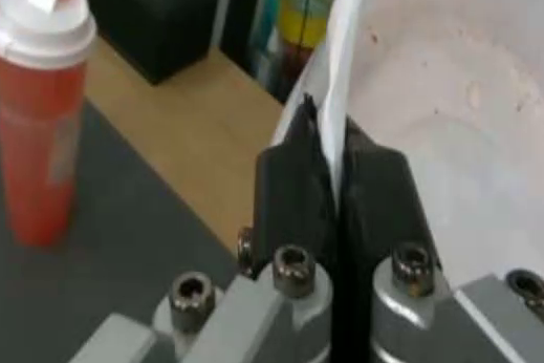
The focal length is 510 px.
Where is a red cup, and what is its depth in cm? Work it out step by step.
Location: (40, 49)
Edges: (11, 226), (38, 10)
Apparent span = sqrt((38 - 11)^2 + (226 - 10)^2) = 218 px
Real span: about 18.5 cm
Depth = focal length * real span / apparent span = 510 * 18.5 / 218 = 43.3 cm
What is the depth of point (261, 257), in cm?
9.5
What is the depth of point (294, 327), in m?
0.085
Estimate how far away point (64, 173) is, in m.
0.481
